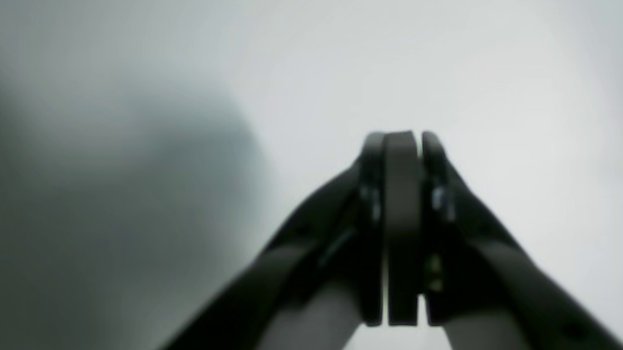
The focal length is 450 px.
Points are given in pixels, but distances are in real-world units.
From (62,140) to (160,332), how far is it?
11.0cm

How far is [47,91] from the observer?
0.856ft

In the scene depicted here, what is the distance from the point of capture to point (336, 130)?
0.695 feet

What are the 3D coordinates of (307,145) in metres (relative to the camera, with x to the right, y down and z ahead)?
(-0.001, -0.014, 0.214)

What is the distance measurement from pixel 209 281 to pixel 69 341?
0.229 ft

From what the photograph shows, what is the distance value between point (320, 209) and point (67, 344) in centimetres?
18.8

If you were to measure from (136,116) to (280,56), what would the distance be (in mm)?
78

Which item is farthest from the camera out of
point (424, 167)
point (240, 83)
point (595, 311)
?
point (240, 83)

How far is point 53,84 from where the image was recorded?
0.261 m

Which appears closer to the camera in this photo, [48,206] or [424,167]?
[424,167]

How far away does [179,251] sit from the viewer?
22.3cm

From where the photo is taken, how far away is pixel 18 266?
244 millimetres

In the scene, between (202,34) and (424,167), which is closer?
(424,167)

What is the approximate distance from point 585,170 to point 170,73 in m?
0.203

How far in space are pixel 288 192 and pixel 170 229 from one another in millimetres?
59

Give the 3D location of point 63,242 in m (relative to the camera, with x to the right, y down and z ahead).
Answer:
(-0.115, 0.032, 0.240)

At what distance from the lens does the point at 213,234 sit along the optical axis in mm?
220

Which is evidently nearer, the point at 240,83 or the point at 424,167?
the point at 424,167

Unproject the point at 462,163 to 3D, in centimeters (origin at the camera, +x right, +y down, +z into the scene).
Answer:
(6.7, -0.5, 19.3)

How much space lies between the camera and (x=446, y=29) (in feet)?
0.678

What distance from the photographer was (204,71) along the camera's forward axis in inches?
9.37

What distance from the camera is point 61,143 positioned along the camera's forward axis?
25.2cm

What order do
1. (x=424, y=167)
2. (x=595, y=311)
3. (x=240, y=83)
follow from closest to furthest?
1. (x=424, y=167)
2. (x=595, y=311)
3. (x=240, y=83)
